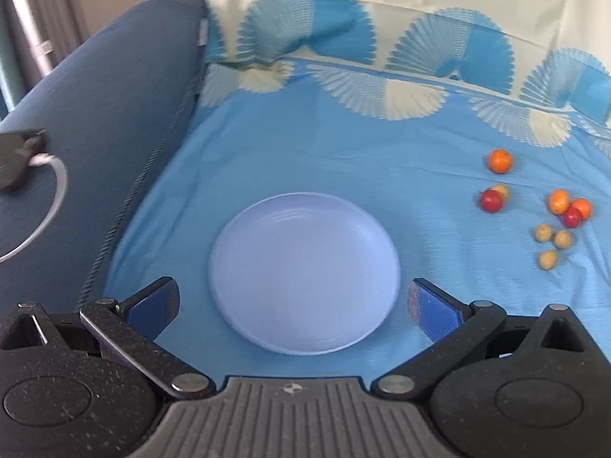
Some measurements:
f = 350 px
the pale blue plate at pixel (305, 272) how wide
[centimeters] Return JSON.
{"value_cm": 19.7}
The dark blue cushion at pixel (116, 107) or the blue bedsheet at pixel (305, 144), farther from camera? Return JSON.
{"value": "blue bedsheet"}
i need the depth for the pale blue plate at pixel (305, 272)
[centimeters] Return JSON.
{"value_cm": 36.9}
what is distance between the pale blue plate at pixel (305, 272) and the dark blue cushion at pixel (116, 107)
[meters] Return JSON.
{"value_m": 0.291}
